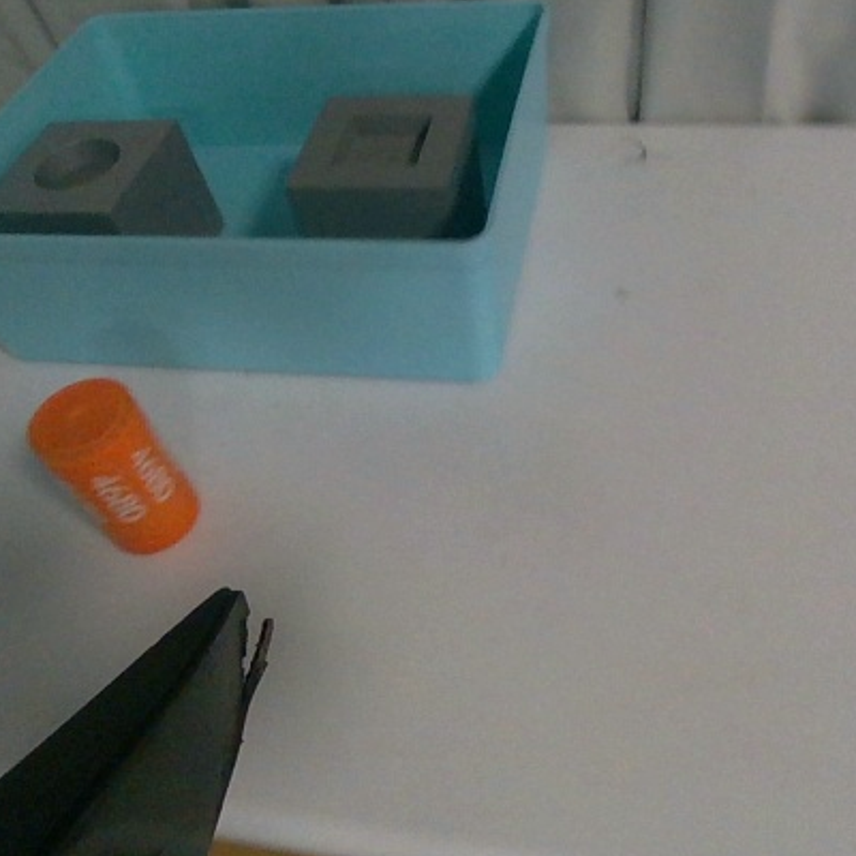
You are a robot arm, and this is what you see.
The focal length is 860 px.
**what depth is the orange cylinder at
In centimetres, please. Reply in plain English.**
The depth of the orange cylinder is 35.2 centimetres.

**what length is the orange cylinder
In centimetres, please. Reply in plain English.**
Measured end to end, the orange cylinder is approximately 9.0 centimetres.

